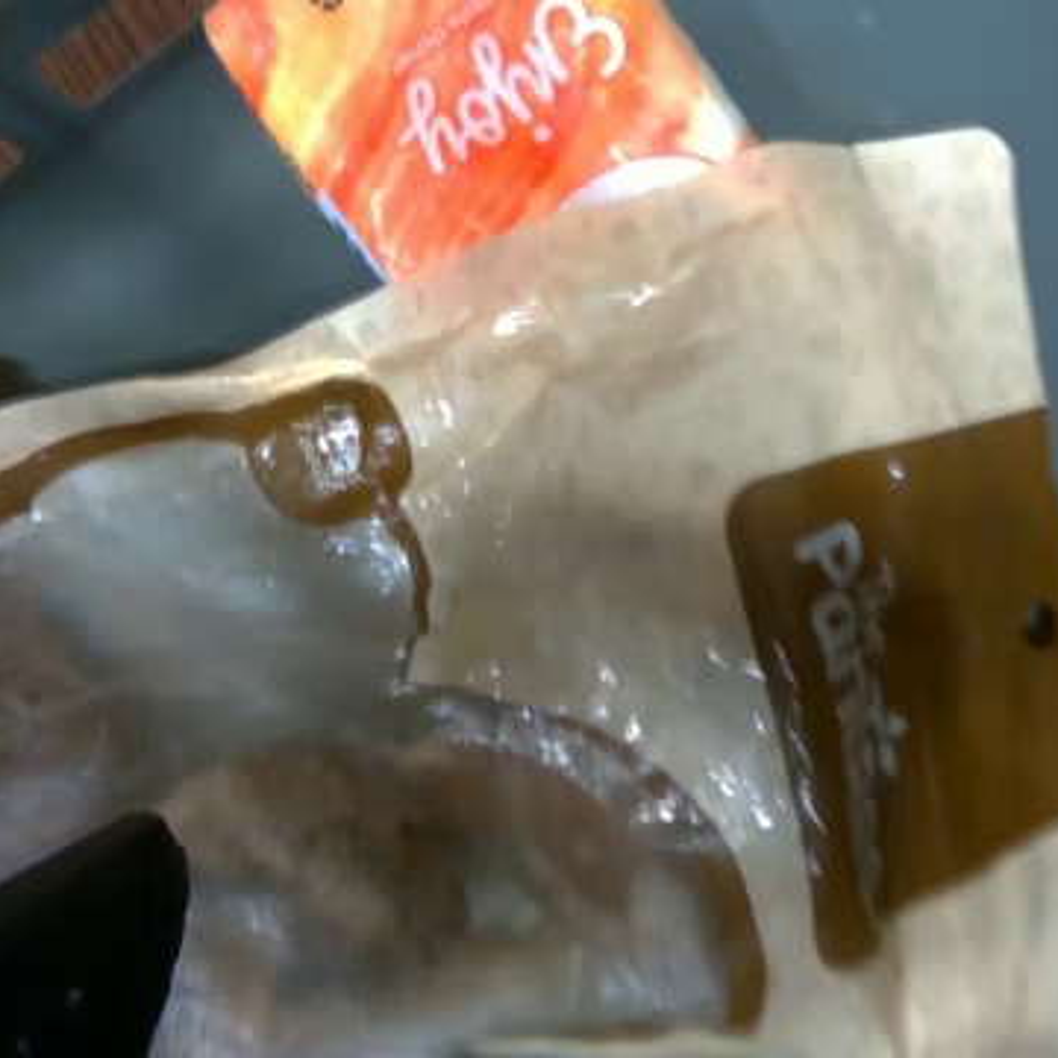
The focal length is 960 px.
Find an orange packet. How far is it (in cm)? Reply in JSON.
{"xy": [465, 116], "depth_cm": 12.8}
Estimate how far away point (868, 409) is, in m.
0.13
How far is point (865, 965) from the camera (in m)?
0.14
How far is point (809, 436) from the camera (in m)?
0.13
